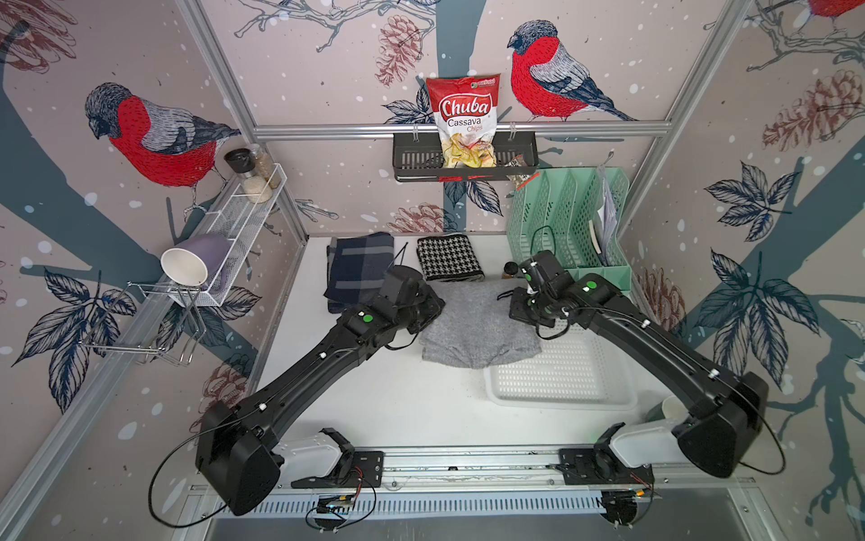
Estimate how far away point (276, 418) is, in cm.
42.0
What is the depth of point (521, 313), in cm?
69.2
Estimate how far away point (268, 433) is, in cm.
41.5
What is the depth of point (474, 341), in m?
0.778
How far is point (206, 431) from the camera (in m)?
0.410
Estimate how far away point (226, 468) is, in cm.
41.9
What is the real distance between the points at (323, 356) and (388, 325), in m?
0.114
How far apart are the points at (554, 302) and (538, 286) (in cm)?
5.0
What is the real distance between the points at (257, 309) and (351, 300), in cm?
28.3
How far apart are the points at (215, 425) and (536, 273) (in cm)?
52.6
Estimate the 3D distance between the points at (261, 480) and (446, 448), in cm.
44.4
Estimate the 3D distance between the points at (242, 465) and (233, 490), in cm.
4.6
